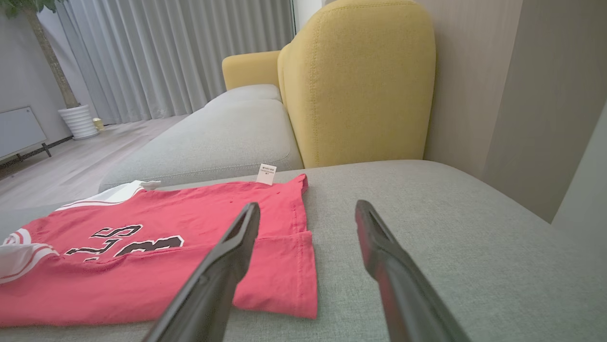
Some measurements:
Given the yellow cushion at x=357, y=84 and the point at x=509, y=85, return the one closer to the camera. The point at x=509, y=85
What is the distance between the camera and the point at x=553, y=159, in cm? Roughly 47.0 cm
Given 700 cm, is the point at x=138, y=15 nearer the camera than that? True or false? True
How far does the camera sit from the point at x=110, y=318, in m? Roughly 0.181 m
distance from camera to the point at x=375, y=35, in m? Roughly 0.490 m
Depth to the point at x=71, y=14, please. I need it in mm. Roughly 2967 mm
